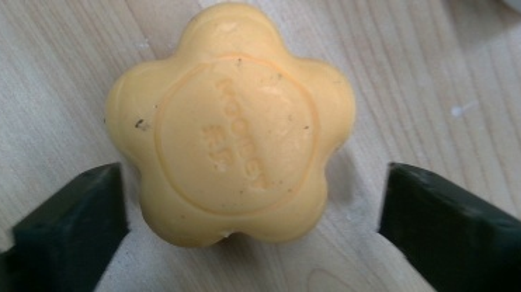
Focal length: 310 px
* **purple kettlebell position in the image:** purple kettlebell not found
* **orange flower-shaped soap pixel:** (232,127)
